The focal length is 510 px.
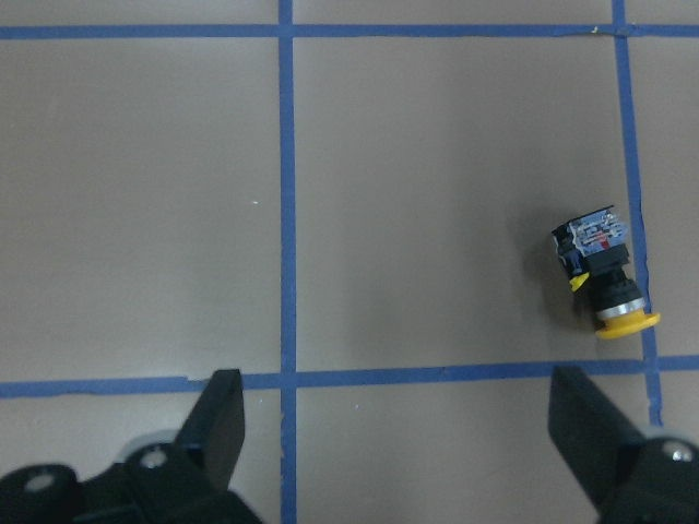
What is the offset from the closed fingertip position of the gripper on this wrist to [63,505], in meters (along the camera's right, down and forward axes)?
(-0.065, 0.006, -0.068)

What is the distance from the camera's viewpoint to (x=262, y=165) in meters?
0.343

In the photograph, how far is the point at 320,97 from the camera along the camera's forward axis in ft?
1.153

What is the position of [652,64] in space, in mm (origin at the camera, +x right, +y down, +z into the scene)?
(213, -141, 368)

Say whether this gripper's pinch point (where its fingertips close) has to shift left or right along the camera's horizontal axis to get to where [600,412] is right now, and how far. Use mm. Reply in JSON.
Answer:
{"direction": "right", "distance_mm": 45}

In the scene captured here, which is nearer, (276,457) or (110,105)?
(276,457)

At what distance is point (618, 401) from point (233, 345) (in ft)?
0.836

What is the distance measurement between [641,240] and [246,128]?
0.282m

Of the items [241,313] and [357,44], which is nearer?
[241,313]

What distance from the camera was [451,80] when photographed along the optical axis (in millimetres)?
358

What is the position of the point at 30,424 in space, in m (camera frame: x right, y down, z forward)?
(-0.203, 0.102, 0.314)

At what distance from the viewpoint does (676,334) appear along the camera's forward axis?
1.130 feet

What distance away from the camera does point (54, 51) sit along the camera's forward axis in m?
0.345

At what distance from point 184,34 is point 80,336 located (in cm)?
21.3

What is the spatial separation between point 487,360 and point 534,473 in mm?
76

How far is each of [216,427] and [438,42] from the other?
0.322m

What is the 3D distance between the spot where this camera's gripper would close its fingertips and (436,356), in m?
0.180

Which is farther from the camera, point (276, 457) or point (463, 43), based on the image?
point (463, 43)

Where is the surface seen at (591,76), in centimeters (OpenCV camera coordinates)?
(16.6, -13.1, 36.4)

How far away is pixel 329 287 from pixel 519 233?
0.440 ft

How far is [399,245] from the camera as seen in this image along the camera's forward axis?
0.341 metres

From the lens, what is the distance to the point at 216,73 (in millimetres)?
349

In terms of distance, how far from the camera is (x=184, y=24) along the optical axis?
35.2cm

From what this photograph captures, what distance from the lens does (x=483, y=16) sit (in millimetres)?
365

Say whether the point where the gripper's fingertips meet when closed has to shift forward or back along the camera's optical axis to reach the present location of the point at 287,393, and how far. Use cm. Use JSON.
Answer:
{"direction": "forward", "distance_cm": 16.6}
